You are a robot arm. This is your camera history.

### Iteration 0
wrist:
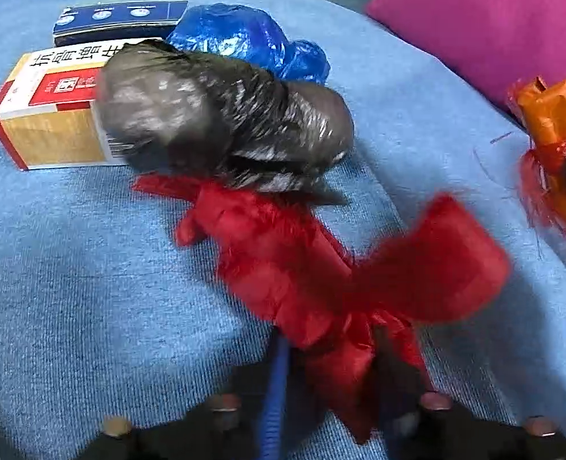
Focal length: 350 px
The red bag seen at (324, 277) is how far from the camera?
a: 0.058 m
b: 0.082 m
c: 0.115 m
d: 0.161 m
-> c
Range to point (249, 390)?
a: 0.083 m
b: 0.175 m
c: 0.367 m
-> a
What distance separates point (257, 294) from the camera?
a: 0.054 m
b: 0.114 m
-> b

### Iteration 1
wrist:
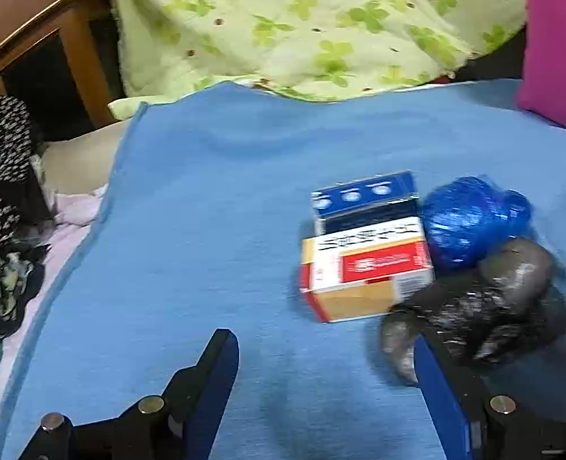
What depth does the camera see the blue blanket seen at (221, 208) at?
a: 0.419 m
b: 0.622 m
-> a
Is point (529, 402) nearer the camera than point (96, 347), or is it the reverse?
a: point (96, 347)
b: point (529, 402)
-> b
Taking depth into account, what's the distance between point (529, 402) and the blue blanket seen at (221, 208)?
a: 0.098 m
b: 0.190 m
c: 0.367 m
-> c

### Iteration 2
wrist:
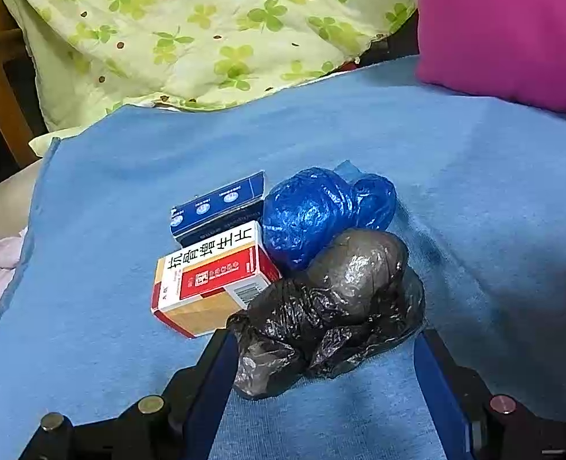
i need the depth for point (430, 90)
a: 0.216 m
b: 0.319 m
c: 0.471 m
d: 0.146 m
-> c
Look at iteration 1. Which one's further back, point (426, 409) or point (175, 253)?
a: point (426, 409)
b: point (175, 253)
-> b
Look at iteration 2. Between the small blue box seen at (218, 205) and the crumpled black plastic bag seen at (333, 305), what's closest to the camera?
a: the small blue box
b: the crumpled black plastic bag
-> b
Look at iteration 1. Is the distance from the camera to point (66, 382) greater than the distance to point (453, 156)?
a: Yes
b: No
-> b
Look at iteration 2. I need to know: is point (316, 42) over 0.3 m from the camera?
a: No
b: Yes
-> b
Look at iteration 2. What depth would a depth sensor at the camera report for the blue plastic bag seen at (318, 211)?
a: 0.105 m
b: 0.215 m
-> b
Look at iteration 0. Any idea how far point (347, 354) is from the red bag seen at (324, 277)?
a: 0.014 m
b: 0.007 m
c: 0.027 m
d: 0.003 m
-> c
